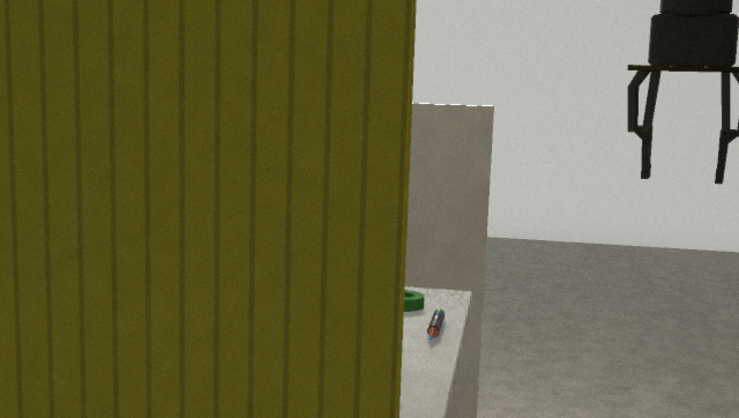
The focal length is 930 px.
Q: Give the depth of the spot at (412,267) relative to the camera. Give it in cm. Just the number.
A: 198.2
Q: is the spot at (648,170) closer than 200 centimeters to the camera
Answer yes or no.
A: yes
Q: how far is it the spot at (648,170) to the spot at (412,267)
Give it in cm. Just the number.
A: 100.0
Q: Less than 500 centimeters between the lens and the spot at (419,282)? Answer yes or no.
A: yes
